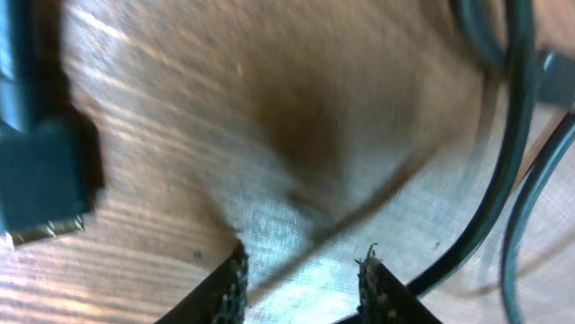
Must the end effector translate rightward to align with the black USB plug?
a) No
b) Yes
a) No
